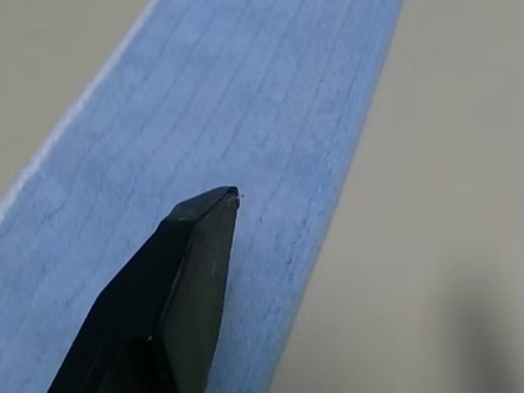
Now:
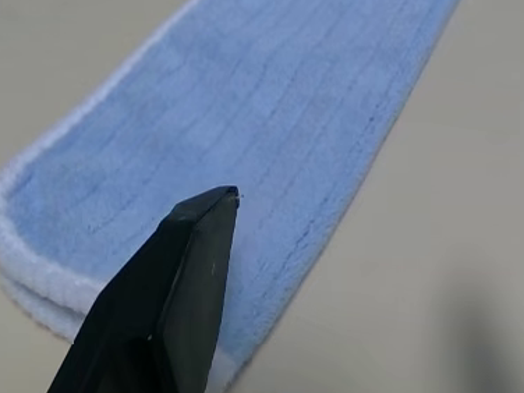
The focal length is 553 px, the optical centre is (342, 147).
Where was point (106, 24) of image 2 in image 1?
[63, 40]
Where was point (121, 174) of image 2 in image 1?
[99, 198]
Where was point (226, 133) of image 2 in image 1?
[201, 141]
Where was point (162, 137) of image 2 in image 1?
[135, 153]
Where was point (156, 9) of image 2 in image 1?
[113, 17]
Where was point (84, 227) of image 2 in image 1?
[67, 259]
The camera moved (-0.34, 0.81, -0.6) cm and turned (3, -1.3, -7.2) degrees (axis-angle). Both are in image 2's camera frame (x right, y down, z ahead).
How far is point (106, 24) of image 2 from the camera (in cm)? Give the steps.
Match in image 1: (63, 40)
Lens distortion: small
Without the rotation = (63, 40) rotated by (-3, 1.3, 7.2) degrees = (95, 38)
Disparity in y = 38 - 24 = 14 px
Pixels from centre = 38 - 147 = -109 px
Depth = (focal length * move down - pixels from centre * move ahead) / disparity = (553 * 0.81 - (-109) * (-0.6)) / 14 = (447.93 - 65.4) / 14 = 382.53 / 14 = 27.3 cm
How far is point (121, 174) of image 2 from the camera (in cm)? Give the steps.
Match in image 1: (99, 198)
Lens distortion: small
Without the rotation = (99, 198) rotated by (-3, 1.3, 7.2) degrees = (106, 197)
Disparity in y = 197 - 174 = 23 px
Pixels from centre = 197 - 147 = 50 px
Depth = (focal length * move down - pixels from centre * move ahead) / disparity = (553 * 0.81 - 50 * (-0.6)) / 23 = (447.93 - (-30)) / 23 = 477.93 / 23 = 20.8 cm
